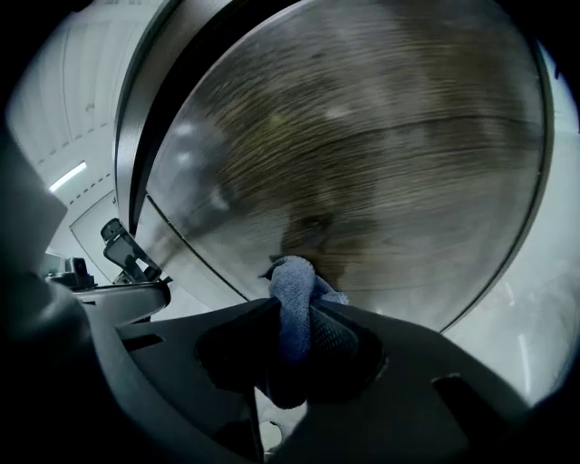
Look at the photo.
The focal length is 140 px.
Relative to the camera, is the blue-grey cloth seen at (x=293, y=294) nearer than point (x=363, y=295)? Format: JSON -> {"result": true}
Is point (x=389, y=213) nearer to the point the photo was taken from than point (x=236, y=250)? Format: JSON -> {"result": true}
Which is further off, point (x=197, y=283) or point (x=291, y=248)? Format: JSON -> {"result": "point (x=197, y=283)"}
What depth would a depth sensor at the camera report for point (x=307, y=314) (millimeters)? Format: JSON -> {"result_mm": 87}
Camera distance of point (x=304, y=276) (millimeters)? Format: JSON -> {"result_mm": 99}
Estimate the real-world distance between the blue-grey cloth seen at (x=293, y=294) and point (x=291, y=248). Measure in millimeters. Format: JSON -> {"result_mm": 36}
